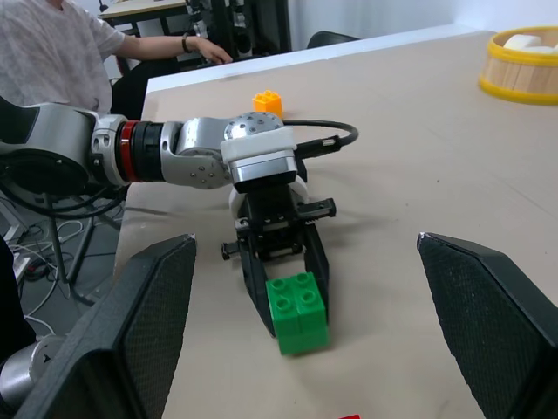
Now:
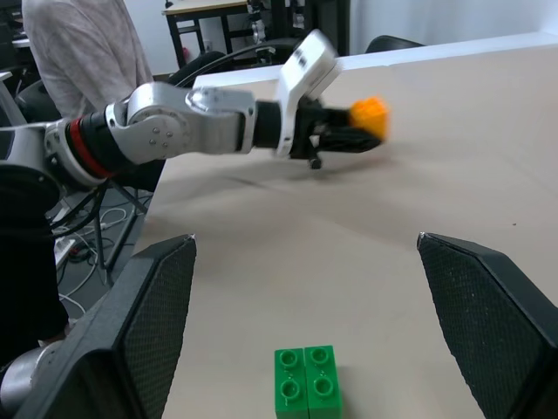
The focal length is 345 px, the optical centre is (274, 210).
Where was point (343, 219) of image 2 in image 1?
hidden
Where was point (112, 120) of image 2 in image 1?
moved
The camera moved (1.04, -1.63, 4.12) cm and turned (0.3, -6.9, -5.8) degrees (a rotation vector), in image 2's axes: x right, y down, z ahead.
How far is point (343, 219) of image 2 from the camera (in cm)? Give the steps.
Same point in image 1: hidden, so can't triangulate
Depth by eye ~ 32.1 cm
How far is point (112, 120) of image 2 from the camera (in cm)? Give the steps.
Same point in image 1: it moved, so can't triangulate
Depth by eye ~ 31.5 cm
